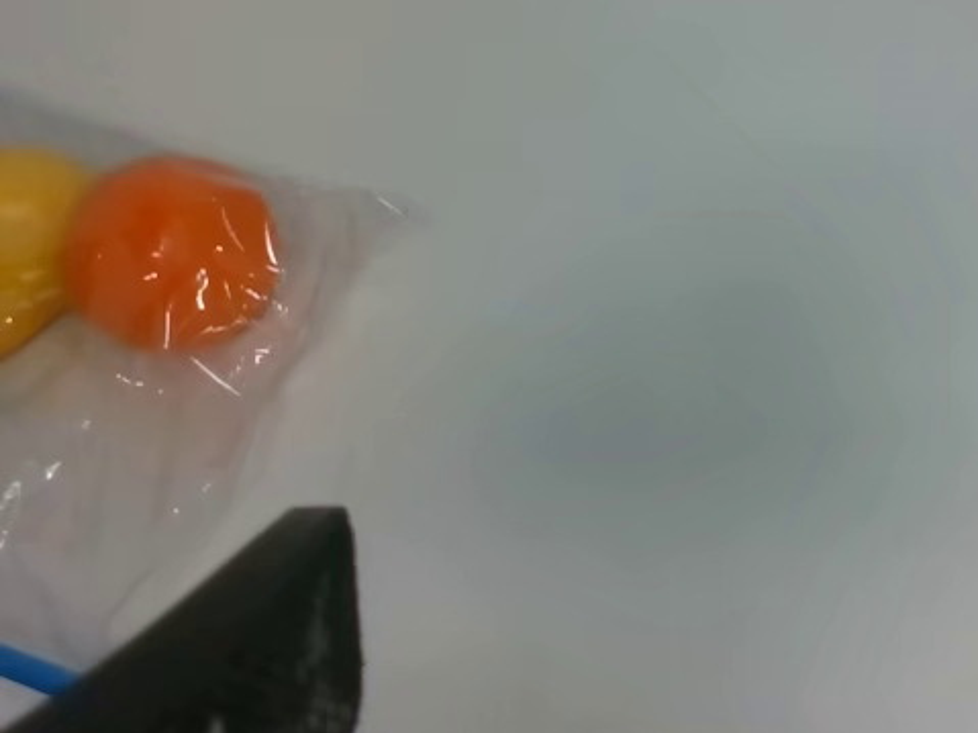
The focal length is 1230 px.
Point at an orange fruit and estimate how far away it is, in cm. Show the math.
Location: (170, 250)
Edges: (64, 254), (276, 254)
Apparent size = 276 - 64 = 212 px
Actual size ≈ 8.2 cm
Depth = focal length * actual size / apparent size = 1230 * 8.2 / 212 = 47.6 cm
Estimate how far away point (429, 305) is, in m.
0.488
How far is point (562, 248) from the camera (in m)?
0.501
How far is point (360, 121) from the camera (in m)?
0.565
